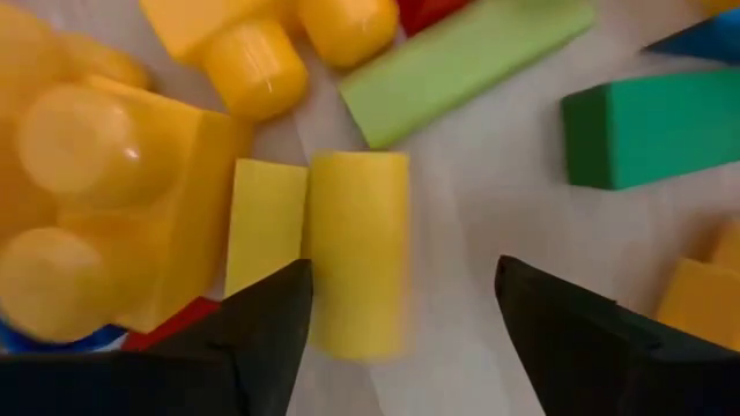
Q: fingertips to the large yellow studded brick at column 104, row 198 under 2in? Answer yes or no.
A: no
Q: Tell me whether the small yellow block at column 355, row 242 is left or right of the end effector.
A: left
